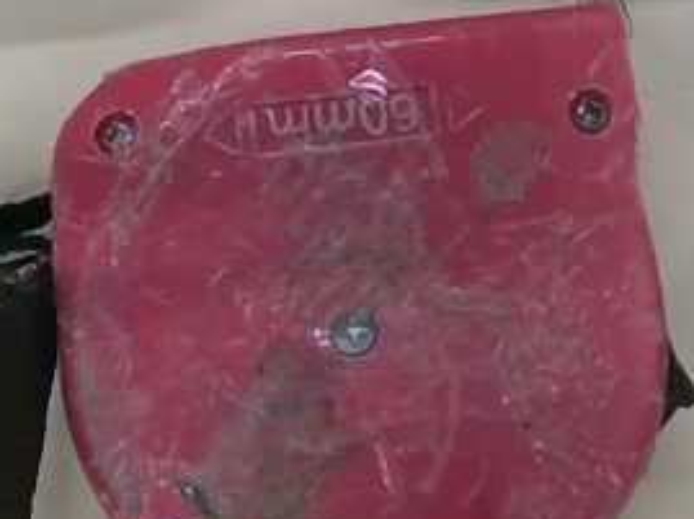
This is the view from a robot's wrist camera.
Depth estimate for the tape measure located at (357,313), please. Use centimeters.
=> approx. 9 centimeters
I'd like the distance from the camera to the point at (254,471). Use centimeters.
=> approx. 9 centimeters
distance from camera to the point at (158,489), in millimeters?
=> approx. 88 millimeters
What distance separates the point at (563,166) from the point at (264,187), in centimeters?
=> approx. 3 centimeters
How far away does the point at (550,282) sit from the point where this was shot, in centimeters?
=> approx. 9 centimeters
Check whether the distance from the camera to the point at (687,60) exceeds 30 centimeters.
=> nope
